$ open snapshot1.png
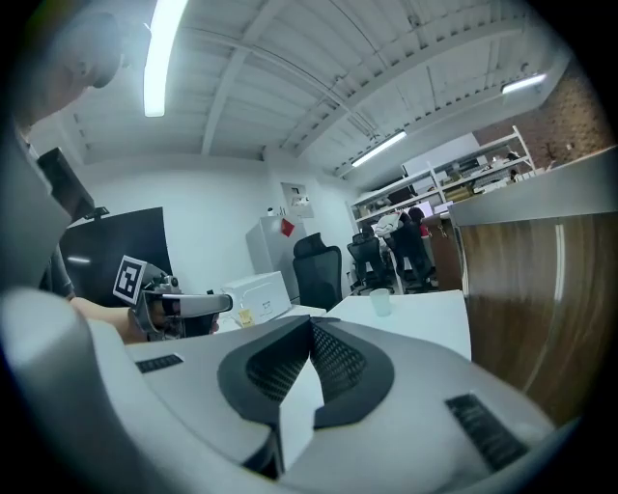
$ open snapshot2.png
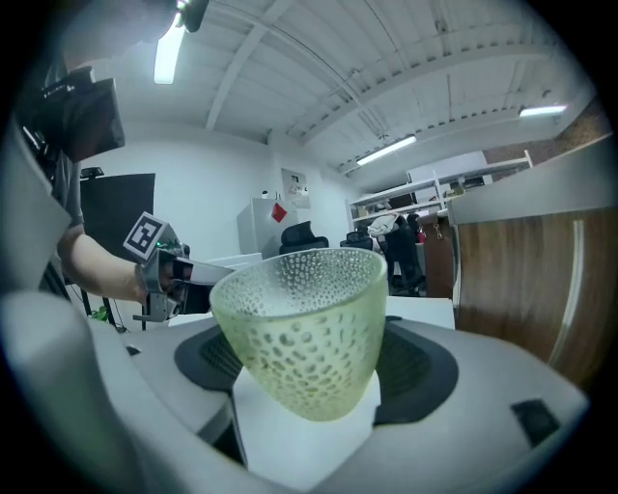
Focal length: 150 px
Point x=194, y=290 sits 0.6 feet from the camera.
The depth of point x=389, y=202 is 13.9 feet.
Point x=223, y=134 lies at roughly 5.1 feet from the camera.
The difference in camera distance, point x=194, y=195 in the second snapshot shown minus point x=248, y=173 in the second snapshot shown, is -1.5 feet.
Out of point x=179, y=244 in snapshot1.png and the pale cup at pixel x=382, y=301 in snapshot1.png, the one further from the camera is point x=179, y=244 in snapshot1.png.
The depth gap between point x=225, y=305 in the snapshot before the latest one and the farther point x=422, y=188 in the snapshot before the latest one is 9.7 feet.
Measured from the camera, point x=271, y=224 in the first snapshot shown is 4.5 feet away.
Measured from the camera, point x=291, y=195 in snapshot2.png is 6.7 feet away.
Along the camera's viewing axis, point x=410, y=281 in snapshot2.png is 4.6 feet out.
